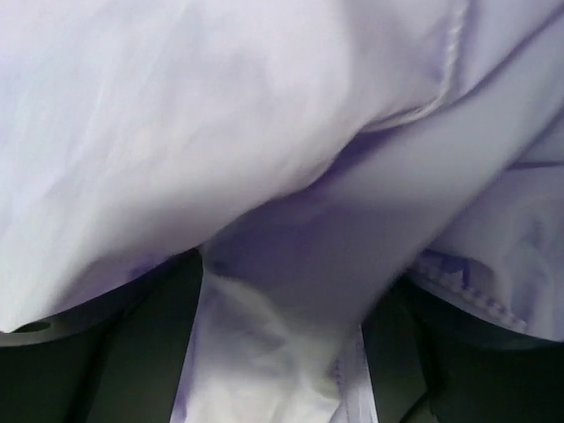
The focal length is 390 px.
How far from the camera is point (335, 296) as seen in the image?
12.2 cm

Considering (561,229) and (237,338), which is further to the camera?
(237,338)

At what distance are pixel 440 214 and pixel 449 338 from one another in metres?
0.045

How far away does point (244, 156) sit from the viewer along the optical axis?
11.2cm

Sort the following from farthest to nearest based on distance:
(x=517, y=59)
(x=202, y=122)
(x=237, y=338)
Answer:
(x=237, y=338), (x=202, y=122), (x=517, y=59)

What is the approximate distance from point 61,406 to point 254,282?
69 millimetres

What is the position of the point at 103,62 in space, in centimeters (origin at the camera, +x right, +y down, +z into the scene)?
(-5.7, -4.8, 12.7)

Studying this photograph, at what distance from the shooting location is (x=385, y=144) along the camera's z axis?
0.105 m

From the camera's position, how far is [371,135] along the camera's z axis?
106 mm

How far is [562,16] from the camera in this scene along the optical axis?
0.283 feet

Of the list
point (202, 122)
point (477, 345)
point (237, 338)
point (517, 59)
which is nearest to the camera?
point (477, 345)

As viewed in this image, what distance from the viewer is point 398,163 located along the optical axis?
0.105 metres

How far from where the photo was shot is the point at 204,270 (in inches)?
5.33

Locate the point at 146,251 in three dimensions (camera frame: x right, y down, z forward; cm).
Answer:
(-4.5, 1.3, 13.2)

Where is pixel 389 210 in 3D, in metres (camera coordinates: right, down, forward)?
(0.030, 0.000, 0.109)

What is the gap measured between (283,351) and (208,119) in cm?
8.0

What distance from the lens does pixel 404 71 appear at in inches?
3.77

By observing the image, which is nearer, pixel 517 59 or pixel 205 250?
pixel 517 59

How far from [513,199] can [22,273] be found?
0.553ft

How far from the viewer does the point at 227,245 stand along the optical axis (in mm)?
131

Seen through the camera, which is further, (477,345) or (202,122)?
(202,122)

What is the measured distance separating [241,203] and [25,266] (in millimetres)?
92
